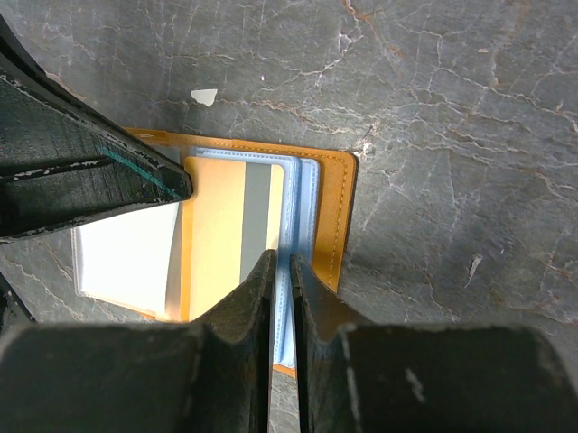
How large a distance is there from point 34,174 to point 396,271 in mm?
149

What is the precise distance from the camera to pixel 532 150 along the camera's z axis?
11.4 centimetres

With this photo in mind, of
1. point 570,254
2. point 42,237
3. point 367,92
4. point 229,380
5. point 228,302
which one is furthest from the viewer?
point 42,237

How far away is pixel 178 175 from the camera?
0.162 meters

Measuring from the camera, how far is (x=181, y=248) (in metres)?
0.182

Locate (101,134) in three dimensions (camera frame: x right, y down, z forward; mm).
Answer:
(-77, -34, 145)

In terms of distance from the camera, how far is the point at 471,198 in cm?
12.4

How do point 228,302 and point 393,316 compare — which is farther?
point 393,316

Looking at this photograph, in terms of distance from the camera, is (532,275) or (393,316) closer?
(532,275)

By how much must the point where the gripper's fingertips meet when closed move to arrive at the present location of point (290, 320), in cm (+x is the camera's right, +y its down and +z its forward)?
(0.3, 2.9, 1.0)

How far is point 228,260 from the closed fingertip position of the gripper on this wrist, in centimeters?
3.2

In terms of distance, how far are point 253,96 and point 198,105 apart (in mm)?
33

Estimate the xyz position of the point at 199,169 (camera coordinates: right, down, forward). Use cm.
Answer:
(-4.3, -2.4, 17.3)

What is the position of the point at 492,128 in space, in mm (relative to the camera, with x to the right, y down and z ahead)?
(69, -30, 119)

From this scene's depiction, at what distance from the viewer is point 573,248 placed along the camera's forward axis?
4.40 inches

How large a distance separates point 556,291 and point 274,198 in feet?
0.352

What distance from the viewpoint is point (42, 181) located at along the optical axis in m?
0.141

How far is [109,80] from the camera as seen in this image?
20.7 centimetres

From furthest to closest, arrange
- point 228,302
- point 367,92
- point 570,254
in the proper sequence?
point 367,92
point 570,254
point 228,302

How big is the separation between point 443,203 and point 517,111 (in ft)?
0.123

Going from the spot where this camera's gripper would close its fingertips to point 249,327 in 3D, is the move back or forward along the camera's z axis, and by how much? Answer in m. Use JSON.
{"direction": "back", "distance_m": 0.076}

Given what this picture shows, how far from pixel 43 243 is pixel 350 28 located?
26.0 centimetres

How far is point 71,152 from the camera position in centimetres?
14.2

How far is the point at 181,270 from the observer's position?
184mm

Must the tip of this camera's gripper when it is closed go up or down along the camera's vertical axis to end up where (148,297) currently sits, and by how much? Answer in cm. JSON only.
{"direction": "down", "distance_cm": 2.8}

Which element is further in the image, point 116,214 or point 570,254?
point 116,214
